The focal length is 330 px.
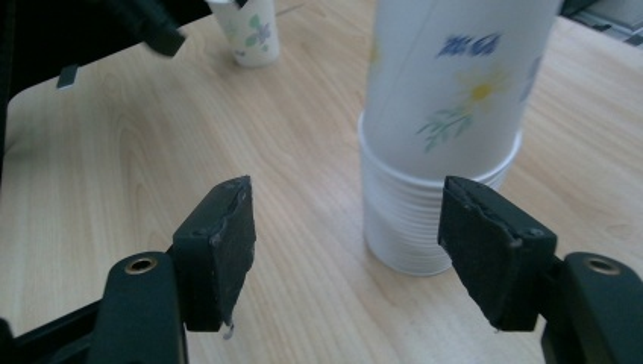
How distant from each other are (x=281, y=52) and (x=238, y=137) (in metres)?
0.140

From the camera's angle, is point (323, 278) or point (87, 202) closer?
point (323, 278)

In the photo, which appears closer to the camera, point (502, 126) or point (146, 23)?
point (502, 126)

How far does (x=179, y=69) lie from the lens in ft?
1.322

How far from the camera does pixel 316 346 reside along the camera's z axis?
200 millimetres

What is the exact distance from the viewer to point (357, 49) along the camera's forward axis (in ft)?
1.241

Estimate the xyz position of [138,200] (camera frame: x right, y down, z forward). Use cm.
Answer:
(-16.0, 1.7, 28.8)

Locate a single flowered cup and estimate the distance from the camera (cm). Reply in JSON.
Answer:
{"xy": [250, 29], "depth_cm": 34.0}

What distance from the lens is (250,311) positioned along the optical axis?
21.7cm

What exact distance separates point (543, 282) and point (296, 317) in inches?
6.68

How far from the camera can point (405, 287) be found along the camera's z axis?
0.214m

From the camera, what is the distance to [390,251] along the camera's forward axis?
20.1 centimetres

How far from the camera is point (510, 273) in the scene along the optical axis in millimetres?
69

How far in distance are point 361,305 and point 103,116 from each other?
348 millimetres

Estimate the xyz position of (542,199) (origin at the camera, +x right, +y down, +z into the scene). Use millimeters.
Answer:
(160, 13, 237)

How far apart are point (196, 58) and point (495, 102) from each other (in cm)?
39.1

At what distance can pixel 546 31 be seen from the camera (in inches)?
4.04

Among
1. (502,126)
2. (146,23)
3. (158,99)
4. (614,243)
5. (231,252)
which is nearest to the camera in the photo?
(231,252)
